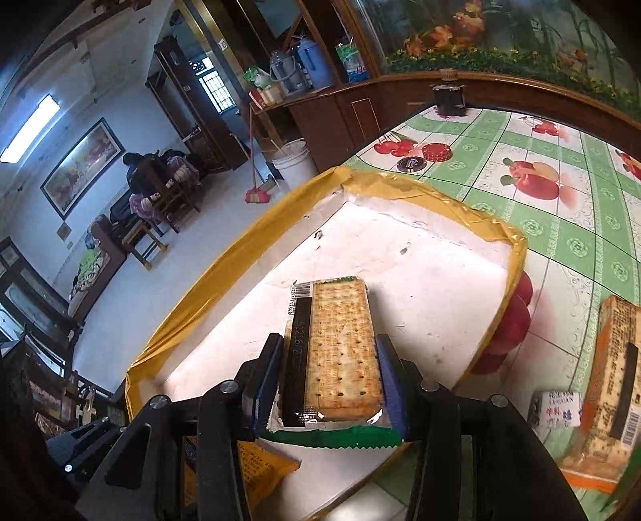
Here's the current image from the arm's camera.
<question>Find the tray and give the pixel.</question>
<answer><441, 288></answer>
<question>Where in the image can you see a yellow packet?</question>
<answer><261, 469></answer>
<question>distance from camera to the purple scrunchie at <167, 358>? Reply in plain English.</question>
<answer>I'd need a view that shows the purple scrunchie, and this one doesn't.</answer>
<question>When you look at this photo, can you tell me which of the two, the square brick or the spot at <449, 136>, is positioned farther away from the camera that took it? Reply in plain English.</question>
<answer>I don't see a square brick.</answer>
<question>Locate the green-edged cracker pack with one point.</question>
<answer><337, 344></answer>
